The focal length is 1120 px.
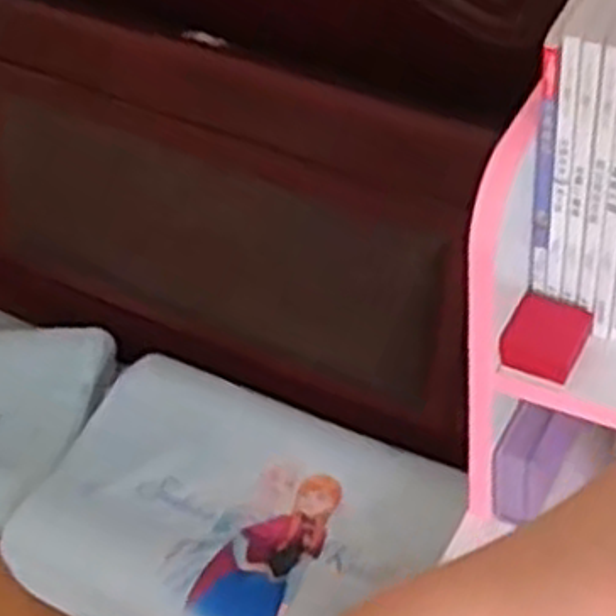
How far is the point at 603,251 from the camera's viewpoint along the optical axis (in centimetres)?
76.7

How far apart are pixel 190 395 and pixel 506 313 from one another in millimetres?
461

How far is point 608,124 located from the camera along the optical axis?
27.37 inches

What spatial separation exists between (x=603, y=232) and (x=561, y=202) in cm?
3.6

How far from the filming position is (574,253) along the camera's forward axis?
0.780 m

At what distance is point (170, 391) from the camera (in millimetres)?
1186

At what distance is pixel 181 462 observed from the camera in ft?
3.726

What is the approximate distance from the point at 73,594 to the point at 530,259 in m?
0.591

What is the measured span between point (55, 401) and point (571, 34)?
75.9 cm

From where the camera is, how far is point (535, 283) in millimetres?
811

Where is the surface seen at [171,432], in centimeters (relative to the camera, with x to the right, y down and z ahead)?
(-14.0, 13.0, 116.1)

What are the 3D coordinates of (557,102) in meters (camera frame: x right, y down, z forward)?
(0.156, -0.127, 0.704)

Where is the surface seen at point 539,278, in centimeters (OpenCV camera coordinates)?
(16.7, -2.1, 80.5)

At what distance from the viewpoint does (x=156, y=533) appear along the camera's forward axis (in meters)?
1.084

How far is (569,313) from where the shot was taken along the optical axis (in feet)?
2.652

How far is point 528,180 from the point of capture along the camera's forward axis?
0.763 meters

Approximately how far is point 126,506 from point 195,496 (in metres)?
0.078
